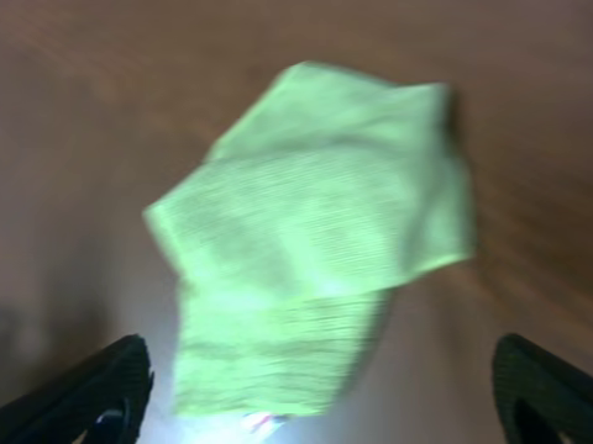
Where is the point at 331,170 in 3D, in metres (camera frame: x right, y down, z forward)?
(0.022, -0.032, 0.247)

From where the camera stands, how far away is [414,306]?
254 mm

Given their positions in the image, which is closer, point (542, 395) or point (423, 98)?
point (542, 395)

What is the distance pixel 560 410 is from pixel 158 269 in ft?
0.93

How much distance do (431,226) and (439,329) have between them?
6.6cm

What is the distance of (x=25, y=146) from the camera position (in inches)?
14.49

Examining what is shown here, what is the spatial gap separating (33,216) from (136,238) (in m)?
0.10

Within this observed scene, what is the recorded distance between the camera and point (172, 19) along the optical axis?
1.154 feet

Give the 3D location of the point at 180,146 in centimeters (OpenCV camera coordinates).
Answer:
(-9.2, -6.1, 32.4)

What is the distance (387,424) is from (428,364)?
0.04m

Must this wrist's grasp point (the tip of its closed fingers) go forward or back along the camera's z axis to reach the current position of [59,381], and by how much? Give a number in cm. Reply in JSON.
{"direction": "back", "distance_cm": 2.1}

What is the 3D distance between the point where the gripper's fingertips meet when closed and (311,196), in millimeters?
161

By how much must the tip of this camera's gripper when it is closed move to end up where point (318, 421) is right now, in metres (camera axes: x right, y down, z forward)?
(0.010, 0.094, 0.161)

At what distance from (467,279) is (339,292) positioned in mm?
82

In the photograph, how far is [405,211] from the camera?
0.23 m

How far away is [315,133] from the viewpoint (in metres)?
0.27

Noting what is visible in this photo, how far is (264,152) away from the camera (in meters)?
0.28

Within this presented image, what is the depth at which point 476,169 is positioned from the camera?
260mm

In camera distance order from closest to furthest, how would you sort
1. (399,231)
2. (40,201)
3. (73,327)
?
(399,231), (73,327), (40,201)

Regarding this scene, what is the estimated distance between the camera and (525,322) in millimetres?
235

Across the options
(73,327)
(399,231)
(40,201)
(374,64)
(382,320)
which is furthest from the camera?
(40,201)

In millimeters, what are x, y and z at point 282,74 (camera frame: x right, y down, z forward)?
(-11, -114, 310)

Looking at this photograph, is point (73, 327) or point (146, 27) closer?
point (73, 327)

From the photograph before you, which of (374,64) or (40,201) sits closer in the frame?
(374,64)

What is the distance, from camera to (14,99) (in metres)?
0.38

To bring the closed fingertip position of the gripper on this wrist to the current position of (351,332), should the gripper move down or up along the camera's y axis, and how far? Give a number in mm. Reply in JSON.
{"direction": "down", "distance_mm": 35}

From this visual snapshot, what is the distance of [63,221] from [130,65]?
0.14 m
